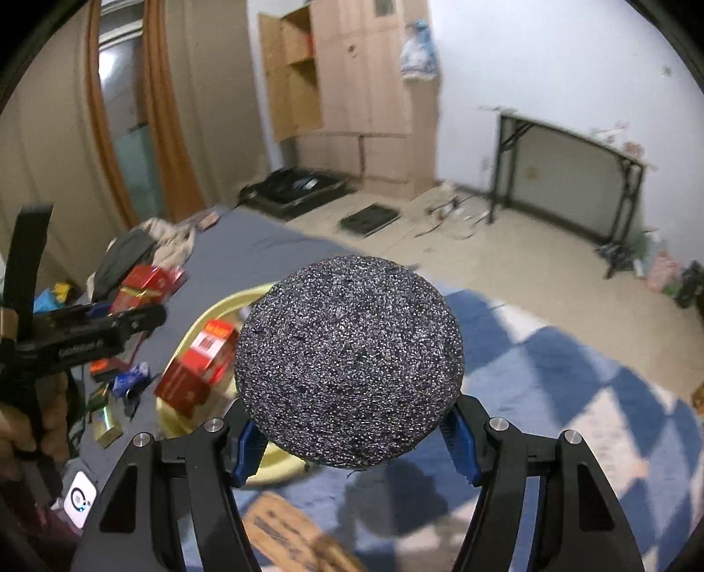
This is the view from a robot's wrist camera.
[INFO] 3D distance between pixel (x=496, y=122) and pixel (x=154, y=249): 189.5 cm
[INFO] sensor-to-pixel (x=379, y=196) distance: 180.2 cm
[INFO] closer: pixel (x=224, y=269) or pixel (x=434, y=256): pixel (x=224, y=269)
[INFO] pixel (x=224, y=269) → pixel (x=265, y=335) length: 44.6 cm
[INFO] pixel (x=508, y=443) camera range: 6.3 cm
